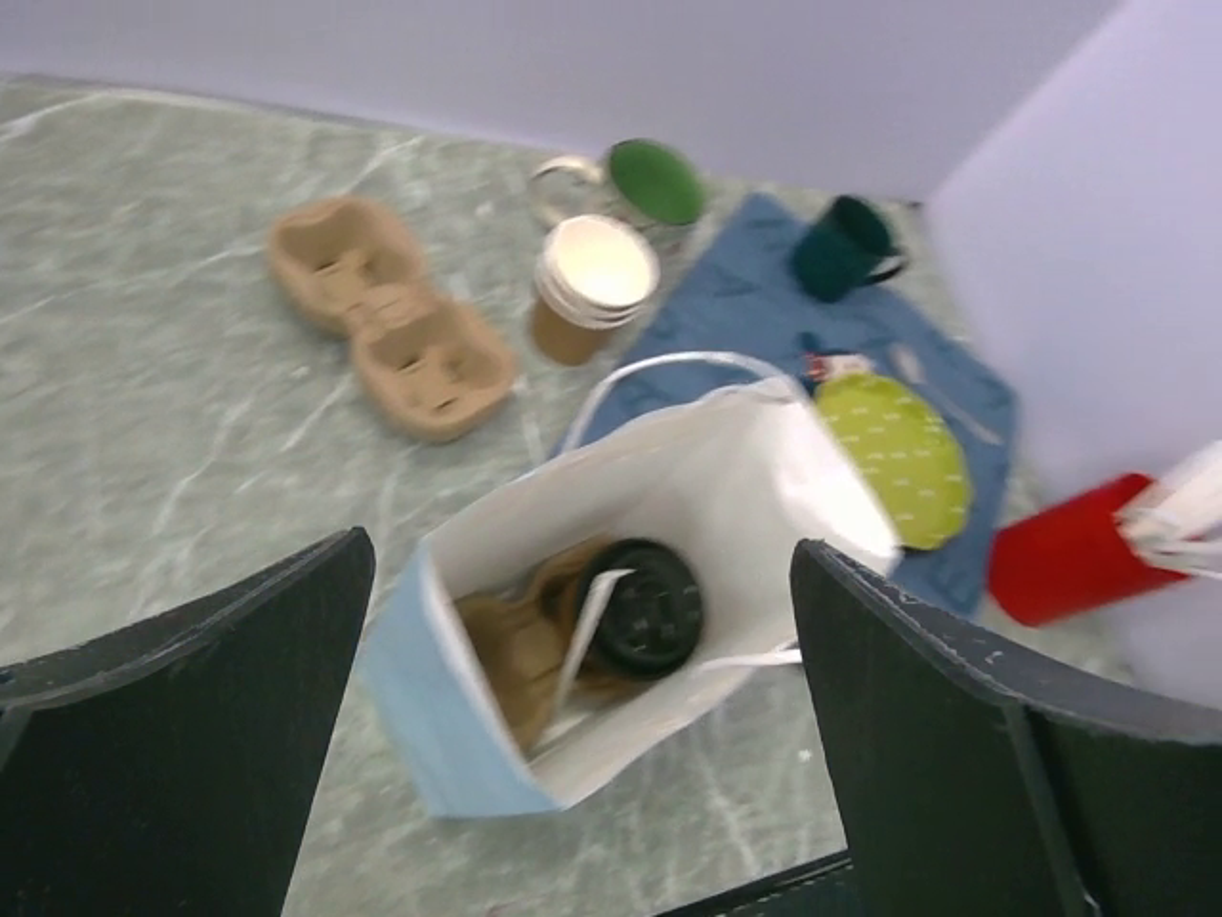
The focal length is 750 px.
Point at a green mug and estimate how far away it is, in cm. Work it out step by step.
Location: (850, 239)
Edges: (796, 279), (887, 223)
Size in the image = √((887 − 796)² + (279 − 223)²) = 107 px
Real size ≈ 11.5 cm
Depth = focal length × real size ÷ size in the image = 750 × 11.5 ÷ 107 = 80.6 cm
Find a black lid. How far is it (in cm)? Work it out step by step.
Location: (652, 625)
Edges: (626, 539), (657, 677)
Size in the image = √((657 − 626)² + (677 − 539)²) = 141 px
Real size ≈ 8.6 cm
Depth = focal length × real size ÷ size in the image = 750 × 8.6 ÷ 141 = 45.7 cm
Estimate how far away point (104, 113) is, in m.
0.615
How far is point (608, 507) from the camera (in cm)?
47.2
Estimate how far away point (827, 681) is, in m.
0.125
